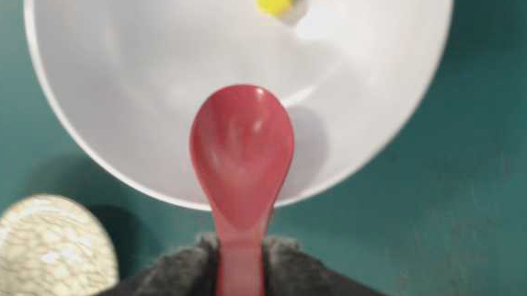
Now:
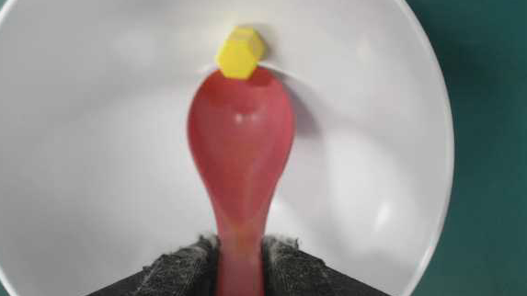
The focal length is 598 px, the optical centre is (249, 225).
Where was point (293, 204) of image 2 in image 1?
[311, 66]
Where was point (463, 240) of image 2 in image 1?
[468, 101]
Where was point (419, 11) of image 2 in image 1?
out of view
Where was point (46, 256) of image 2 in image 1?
[91, 103]
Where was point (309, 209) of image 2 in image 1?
[325, 68]
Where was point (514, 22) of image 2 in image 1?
out of view
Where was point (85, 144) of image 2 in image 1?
[122, 12]
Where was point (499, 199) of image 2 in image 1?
[501, 61]
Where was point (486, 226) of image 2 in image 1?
[489, 88]
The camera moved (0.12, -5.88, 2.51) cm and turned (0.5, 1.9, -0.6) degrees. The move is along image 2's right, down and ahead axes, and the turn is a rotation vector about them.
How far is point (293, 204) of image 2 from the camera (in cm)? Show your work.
Match in image 1: (311, 66)
Lens distortion: small
Without the rotation = (311, 66) rotated by (-0.5, -1.9, 0.6) degrees = (293, 73)
Shift in y = 73 - 204 = -131 px
Pixels from centre = 73 - 225 = -152 px
Depth = (focal length × move down - pixels from centre × move ahead) / shift = (598 × (-5.88) - (-152) × 2.51) / (-131) = (-3516.24 - (-381.52)) / (-131) = -3134.72 / (-131) = 23.9 cm
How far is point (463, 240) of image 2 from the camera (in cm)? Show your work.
Match in image 1: (468, 101)
Lens distortion: small
Without the rotation = (468, 101) rotated by (-0.5, -1.9, 0.6) degrees = (447, 110)
Shift in y = 110 - 240 = -130 px
Pixels from centre = 110 - 225 = -115 px
Depth = (focal length × move down - pixels from centre × move ahead) / shift = (598 × (-5.88) - (-115) × 2.51) / (-130) = (-3516.24 - (-288.65)) / (-130) = -3227.59 / (-130) = 24.8 cm
